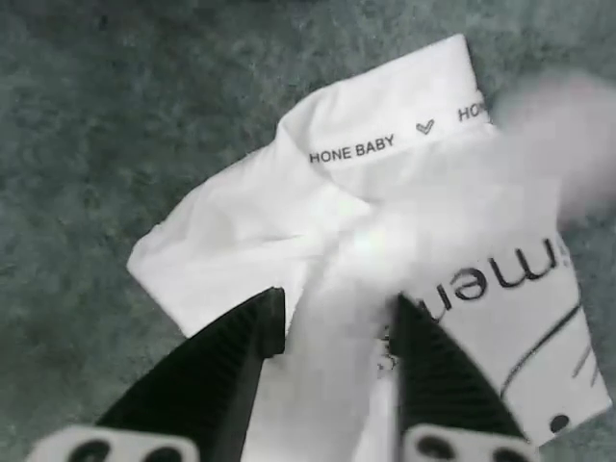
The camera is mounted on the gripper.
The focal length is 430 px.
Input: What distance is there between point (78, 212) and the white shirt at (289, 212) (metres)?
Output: roughly 0.078 metres
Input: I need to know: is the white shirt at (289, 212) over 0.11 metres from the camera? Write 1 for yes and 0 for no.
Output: 1
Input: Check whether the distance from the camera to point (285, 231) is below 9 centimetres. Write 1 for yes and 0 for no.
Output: 0
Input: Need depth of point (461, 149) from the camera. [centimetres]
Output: roughly 14.3 centimetres
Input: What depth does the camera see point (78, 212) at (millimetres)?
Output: roughly 158 millimetres
